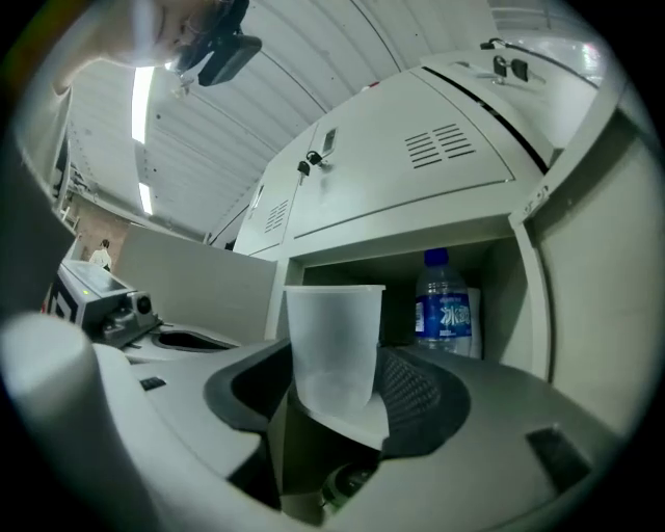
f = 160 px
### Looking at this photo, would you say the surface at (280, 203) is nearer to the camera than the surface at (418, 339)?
no

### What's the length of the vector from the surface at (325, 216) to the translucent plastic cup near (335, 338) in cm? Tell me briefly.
roughly 15.8 cm

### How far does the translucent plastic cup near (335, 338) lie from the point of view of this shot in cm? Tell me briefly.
Roughly 7.4 cm from the viewpoint.

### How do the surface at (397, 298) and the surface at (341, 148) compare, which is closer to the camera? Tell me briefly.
The surface at (341, 148).

